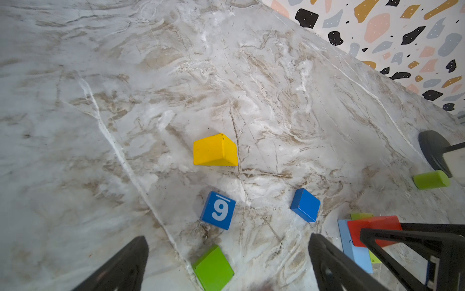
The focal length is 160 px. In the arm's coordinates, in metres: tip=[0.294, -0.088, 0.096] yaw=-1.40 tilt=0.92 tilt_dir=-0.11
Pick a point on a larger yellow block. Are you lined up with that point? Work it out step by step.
Larger yellow block: at (215, 149)
Going straight down, the gripper lands at: (199, 240)
Gap right in the image ≈ 0.008 m
Gap up in the image ≈ 0.087 m
Image right, in the arm's axes = (cos(yaw), sin(yaw)) = (cos(-1.40), sin(-1.40)) = (0.170, -0.985)
Image up, in the arm's axes = (-sin(yaw), cos(yaw)) = (0.985, 0.170)
Move = gap right · image right + gap up · image up = 0.008 · (0.170, -0.985) + 0.087 · (0.985, 0.170) = (0.087, 0.007) m
Target = tip + move = (0.294, -0.088) + (0.087, 0.007) = (0.381, -0.081) m
Distance to move = √(0.087² + 0.007²) = 0.087 m
Lined up (within 0.02 m)? 0.087 ≥ 0.02, so no
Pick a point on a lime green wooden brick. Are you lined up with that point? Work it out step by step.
Lime green wooden brick: at (213, 271)
Going straight down, the gripper lands at: (199, 240)
Gap right in the image ≈ 0.012 m
Gap up in the image ≈ -0.023 m
Image right, in the arm's axes = (cos(yaw), sin(yaw)) = (cos(-1.40), sin(-1.40)) = (0.170, -0.985)
Image up, in the arm's axes = (-sin(yaw), cos(yaw)) = (0.985, 0.170)
Move = gap right · image right + gap up · image up = 0.012 · (0.170, -0.985) + (-0.023) · (0.985, 0.170) = (-0.021, -0.016) m
Target = tip + move = (0.294, -0.088) + (-0.021, -0.016) = (0.273, -0.104) m
Distance to move = √((-0.021)² + (-0.016)²) = 0.026 m
Lined up (within 0.02 m)? 0.026 ≥ 0.02, so no
